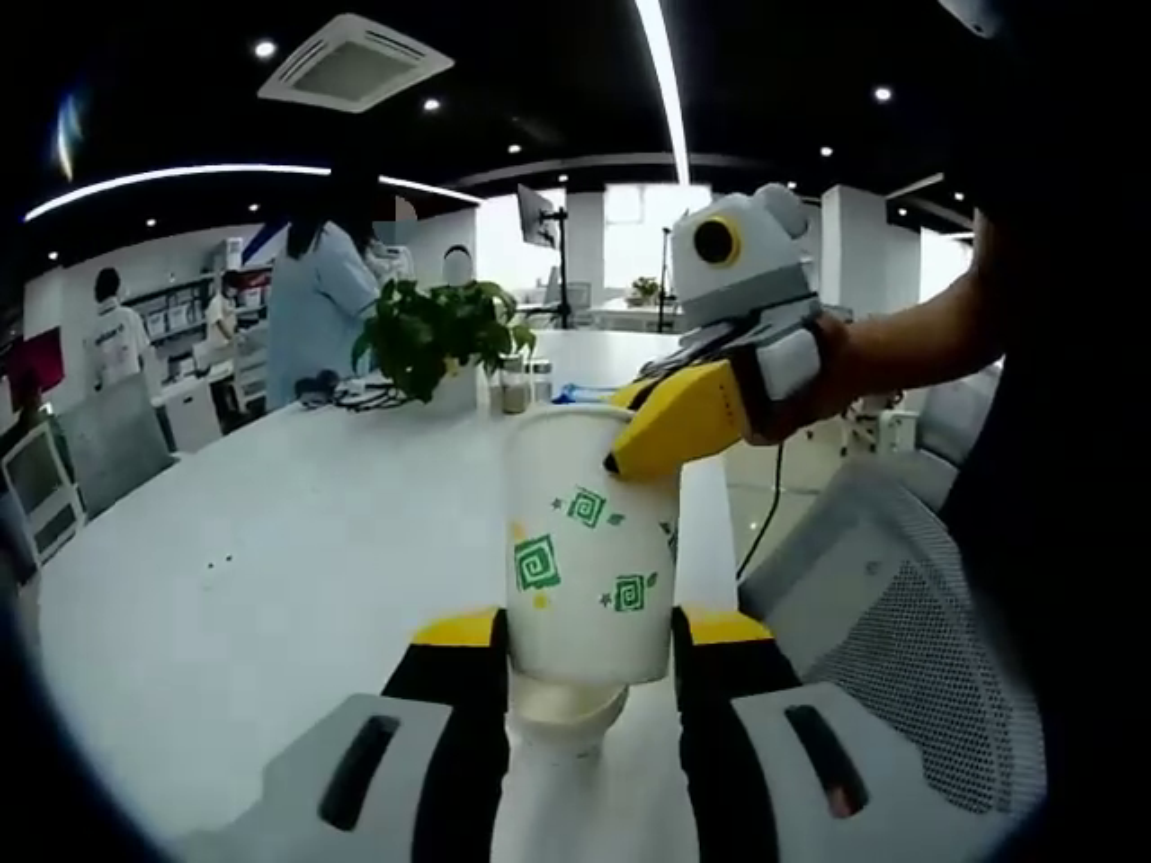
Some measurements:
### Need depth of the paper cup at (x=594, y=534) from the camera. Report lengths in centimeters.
10.9 cm

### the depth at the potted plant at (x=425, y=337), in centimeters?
65.0 cm

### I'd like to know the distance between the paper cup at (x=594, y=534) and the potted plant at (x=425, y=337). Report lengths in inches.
25.7 in

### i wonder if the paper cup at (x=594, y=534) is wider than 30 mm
yes

